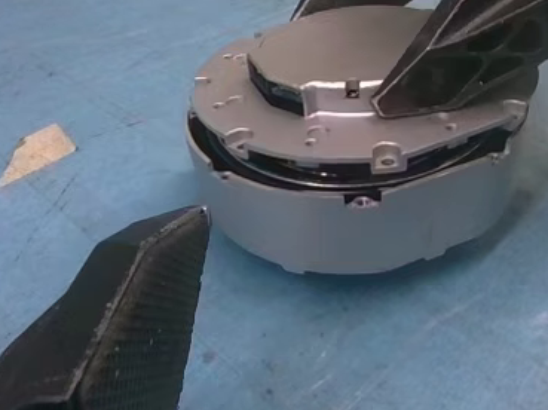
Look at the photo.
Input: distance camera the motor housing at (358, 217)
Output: approximately 129 millimetres
